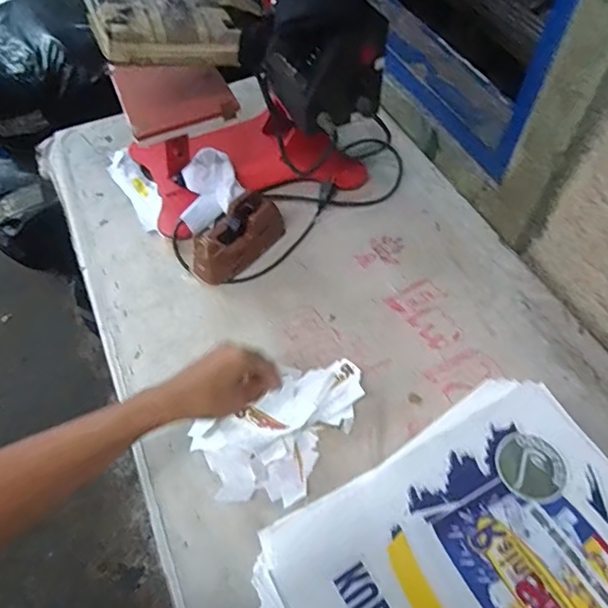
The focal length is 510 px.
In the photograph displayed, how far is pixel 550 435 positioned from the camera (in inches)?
23.79

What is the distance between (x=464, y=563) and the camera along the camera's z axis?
1.753ft

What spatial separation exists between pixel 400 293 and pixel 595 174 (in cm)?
29.4

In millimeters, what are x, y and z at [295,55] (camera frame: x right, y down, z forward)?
(-11, -319, 646)

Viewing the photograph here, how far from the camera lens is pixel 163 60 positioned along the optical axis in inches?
24.02

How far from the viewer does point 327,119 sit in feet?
2.205

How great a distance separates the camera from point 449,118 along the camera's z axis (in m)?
0.879

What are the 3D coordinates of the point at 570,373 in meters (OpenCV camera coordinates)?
(0.351, 0.090, 0.688)

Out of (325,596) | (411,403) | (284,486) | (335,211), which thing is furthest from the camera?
(335,211)

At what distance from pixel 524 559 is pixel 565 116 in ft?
1.649

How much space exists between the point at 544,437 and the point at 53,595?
1.203m

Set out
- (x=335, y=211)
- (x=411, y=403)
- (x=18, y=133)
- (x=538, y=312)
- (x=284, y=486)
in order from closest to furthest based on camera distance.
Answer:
(x=284, y=486) → (x=411, y=403) → (x=538, y=312) → (x=335, y=211) → (x=18, y=133)

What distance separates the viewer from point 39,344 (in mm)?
1673

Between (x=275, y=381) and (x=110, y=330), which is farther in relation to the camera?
(x=110, y=330)

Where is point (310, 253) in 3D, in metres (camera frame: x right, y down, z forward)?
(0.009, -0.081, 0.819)

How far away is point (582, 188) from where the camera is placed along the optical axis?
2.233 feet

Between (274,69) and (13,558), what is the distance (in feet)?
4.276

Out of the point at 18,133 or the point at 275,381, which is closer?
the point at 275,381

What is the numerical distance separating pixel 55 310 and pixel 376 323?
4.379 ft

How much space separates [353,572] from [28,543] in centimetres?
113.1

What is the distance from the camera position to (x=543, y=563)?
0.531 m

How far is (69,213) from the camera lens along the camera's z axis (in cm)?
90.9

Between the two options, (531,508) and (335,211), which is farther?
(335,211)
